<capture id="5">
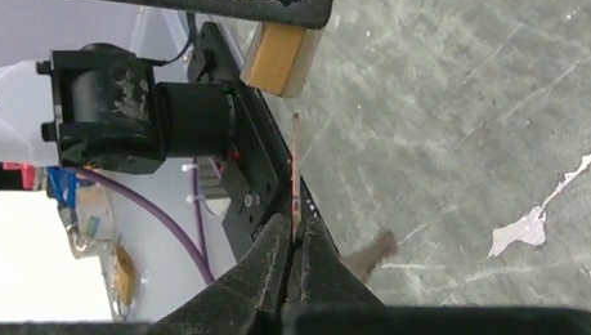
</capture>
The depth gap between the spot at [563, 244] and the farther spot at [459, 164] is two inches.
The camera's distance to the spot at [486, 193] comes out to ten inches.
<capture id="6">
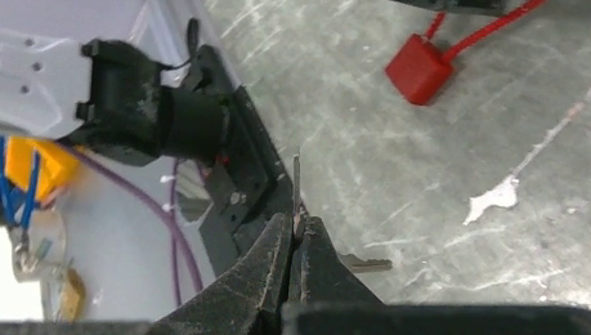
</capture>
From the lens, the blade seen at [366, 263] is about fifteen inches away.
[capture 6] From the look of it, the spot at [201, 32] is twenty-three inches from the camera.
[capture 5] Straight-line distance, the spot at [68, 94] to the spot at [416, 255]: ten inches.
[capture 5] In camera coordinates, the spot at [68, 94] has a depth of fifteen inches.
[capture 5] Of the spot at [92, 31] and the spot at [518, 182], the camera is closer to the spot at [518, 182].
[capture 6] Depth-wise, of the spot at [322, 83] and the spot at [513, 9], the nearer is the spot at [513, 9].
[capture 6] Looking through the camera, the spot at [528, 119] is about eleven inches away.
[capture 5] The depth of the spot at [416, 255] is twelve inches.
